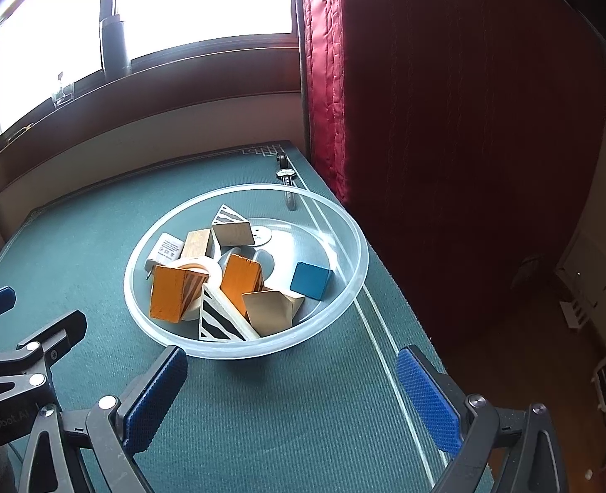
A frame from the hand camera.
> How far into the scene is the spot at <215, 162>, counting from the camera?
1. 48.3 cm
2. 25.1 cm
1.
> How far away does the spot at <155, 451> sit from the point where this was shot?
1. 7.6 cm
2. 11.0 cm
2.
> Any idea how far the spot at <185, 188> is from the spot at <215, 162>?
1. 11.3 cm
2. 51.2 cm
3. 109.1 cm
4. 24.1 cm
1.
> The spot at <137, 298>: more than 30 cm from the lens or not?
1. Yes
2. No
2.
